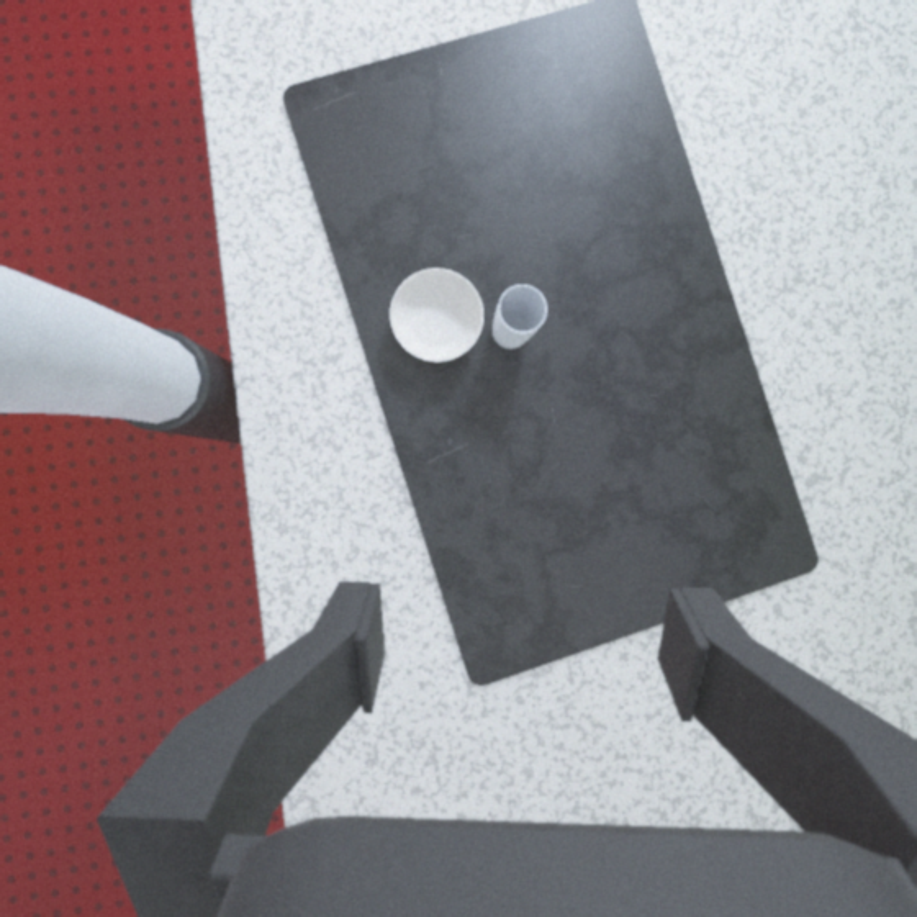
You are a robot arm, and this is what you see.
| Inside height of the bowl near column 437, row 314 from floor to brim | 2 cm |
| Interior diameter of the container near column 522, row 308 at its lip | 4 cm |
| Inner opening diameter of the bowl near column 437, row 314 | 8 cm |
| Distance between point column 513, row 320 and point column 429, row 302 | 8 cm |
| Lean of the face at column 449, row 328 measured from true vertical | 90 degrees |
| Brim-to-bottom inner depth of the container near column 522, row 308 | 7 cm |
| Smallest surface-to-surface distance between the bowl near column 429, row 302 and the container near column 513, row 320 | 1 cm |
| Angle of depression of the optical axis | 87 degrees |
